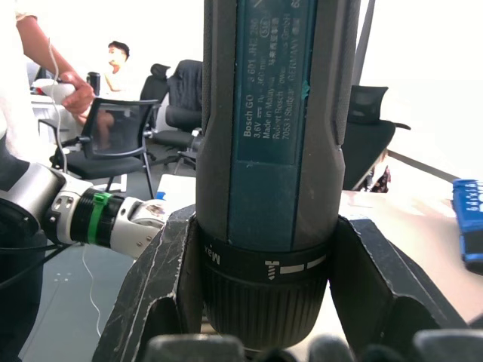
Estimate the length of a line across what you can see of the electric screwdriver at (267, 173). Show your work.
Real size ≈ 3.5 cm
Edges: (197, 170), (343, 177)
Size in the image = √((343 - 197)² + (177 - 170)²) = 146 px
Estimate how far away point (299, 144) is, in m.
0.064
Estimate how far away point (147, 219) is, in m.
0.317
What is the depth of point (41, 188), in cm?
31.1
